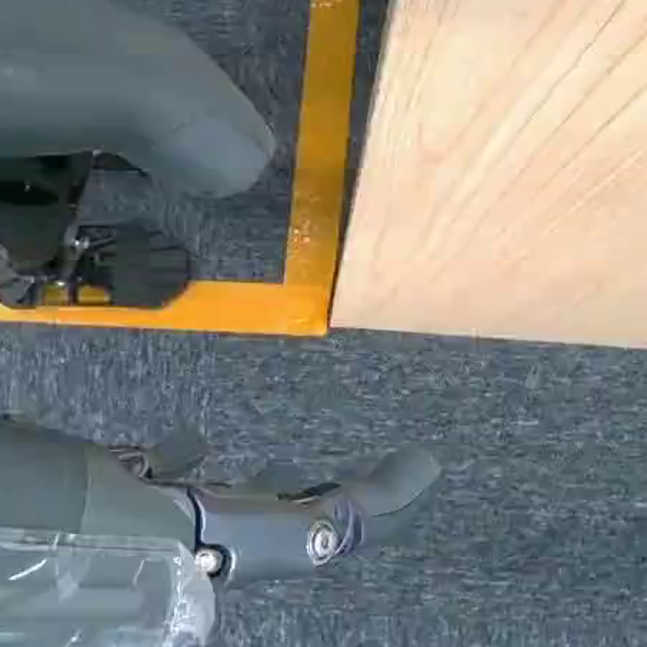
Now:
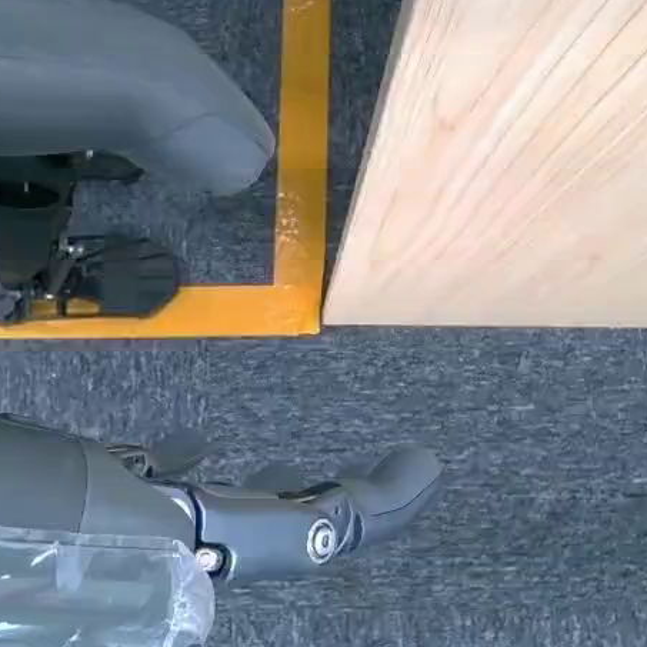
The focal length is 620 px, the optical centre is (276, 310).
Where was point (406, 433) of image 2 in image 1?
[407, 440]
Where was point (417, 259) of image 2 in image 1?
[419, 273]
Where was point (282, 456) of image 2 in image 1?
[281, 455]
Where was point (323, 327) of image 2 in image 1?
[330, 329]
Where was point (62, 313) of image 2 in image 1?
[73, 300]
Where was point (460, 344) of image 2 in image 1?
[467, 355]
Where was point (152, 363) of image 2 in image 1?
[158, 354]
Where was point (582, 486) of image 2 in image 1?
[582, 506]
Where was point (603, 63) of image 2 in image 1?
[590, 105]
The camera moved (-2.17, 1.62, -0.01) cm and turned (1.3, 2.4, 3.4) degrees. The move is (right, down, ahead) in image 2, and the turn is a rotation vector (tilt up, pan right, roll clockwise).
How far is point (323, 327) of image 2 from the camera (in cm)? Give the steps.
In image 1: (330, 329)
Lens distortion: small
With the camera's turn undone = (330, 329) rotated by (-1.3, -2.4, -3.4) degrees = (305, 341)
Shift in x = 305 - 323 = -18 px
Pixels from centre = 305 - 276 = 29 px
Depth = (focal length * move right - pixels from centre * move ahead) / shift = (620 * (-2.17) - 29 * (-0.01)) / (-18) = (-1345.4 - (-0.29)) / (-18) = -1345.11 / (-18) = 74.7 cm
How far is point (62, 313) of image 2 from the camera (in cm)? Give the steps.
In image 1: (73, 300)
Lens distortion: small
With the camera's turn undone = (73, 300) rotated by (-1.3, -2.4, -3.4) degrees = (44, 327)
Shift in x = 44 - 62 = -18 px
Pixels from centre = 44 - 276 = -232 px
Depth = (focal length * move right - pixels from centre * move ahead) / shift = (620 * (-2.17) - (-232) * (-0.01)) / (-18) = (-1345.4 - 2.32) / (-18) = -1347.72 / (-18) = 74.9 cm
